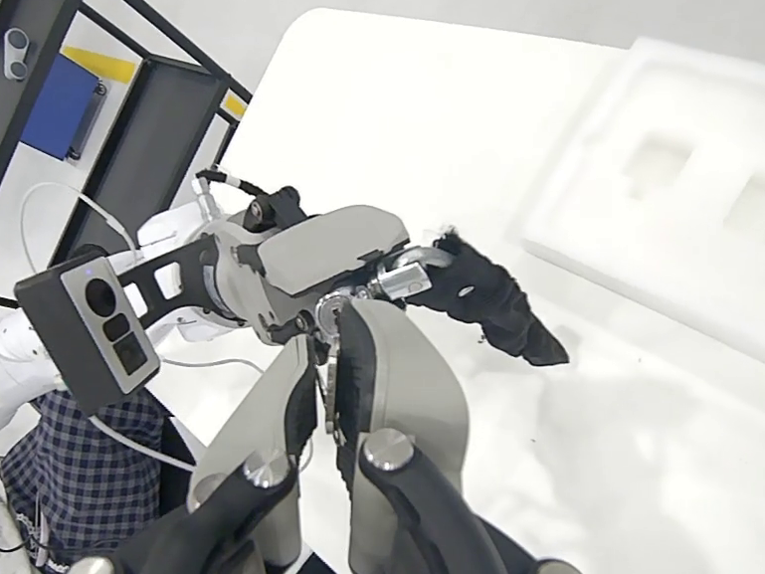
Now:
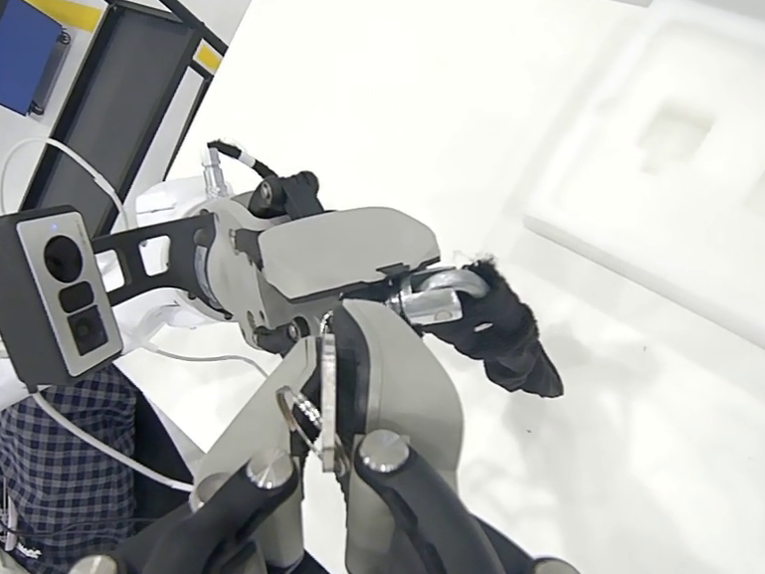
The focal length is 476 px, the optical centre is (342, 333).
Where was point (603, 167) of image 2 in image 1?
[592, 194]
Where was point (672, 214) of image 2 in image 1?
[658, 234]
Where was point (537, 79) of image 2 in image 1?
[532, 117]
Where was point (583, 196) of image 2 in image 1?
[575, 220]
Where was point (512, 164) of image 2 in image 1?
[511, 194]
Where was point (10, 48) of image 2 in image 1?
[51, 99]
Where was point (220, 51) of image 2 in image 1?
[245, 99]
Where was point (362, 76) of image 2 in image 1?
[374, 119]
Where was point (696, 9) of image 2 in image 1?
[673, 50]
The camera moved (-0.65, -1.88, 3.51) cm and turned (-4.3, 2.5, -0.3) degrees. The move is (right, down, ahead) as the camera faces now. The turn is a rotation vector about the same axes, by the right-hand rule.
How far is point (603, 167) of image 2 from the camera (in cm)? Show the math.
In image 1: (592, 194)
Lens distortion: too large to triangulate
Depth ≈ 37.3 cm
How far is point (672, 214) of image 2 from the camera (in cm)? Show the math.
In image 1: (658, 234)
Lens distortion: too large to triangulate
Depth ≈ 34.9 cm
